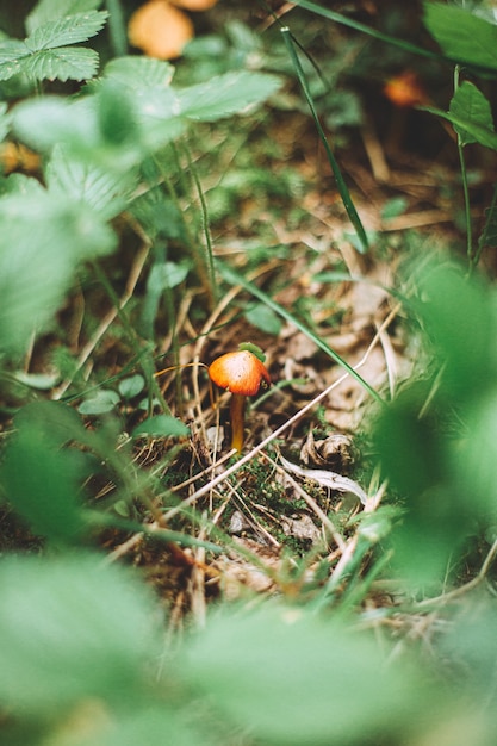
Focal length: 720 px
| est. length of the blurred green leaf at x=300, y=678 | 62 mm |
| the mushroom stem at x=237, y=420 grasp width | 5 mm |
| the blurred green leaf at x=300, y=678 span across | 33 mm |
